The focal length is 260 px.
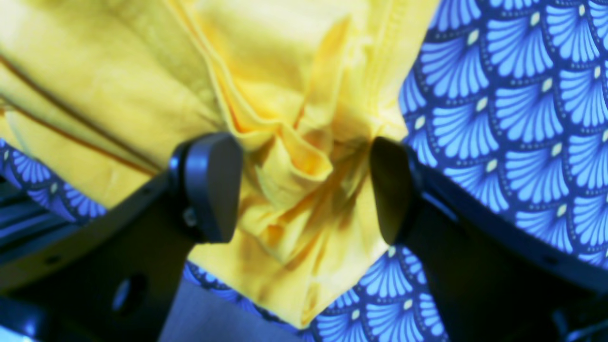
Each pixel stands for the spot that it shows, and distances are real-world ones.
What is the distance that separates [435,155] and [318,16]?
0.258ft

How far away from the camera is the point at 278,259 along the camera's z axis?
112 millimetres

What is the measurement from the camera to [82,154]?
11.1 cm

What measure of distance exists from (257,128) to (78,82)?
0.072 meters

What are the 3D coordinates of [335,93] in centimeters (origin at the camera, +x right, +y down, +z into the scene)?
(1.1, -2.8, 9.5)

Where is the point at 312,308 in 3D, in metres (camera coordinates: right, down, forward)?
(0.004, 0.060, 0.115)

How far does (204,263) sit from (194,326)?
0.063 m

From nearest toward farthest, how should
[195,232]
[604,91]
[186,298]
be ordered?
[195,232], [604,91], [186,298]

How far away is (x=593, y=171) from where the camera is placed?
0.377ft

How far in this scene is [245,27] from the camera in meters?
0.089

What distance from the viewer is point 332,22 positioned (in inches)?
3.50

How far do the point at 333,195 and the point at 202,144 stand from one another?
5.4cm

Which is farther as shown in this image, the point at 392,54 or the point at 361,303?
the point at 361,303

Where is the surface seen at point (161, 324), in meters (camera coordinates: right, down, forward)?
(-0.042, 0.045, 0.075)

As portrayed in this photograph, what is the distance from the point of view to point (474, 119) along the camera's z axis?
11.6 cm

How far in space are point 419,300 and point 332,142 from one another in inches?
3.78

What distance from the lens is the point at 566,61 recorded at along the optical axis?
0.355 feet

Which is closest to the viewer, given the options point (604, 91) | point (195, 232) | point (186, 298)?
point (195, 232)

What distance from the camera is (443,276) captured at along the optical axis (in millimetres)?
73

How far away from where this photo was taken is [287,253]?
0.110 meters

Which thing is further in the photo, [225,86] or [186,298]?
[186,298]

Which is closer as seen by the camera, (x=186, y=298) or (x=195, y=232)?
(x=195, y=232)

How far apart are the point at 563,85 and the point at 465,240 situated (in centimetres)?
10.1
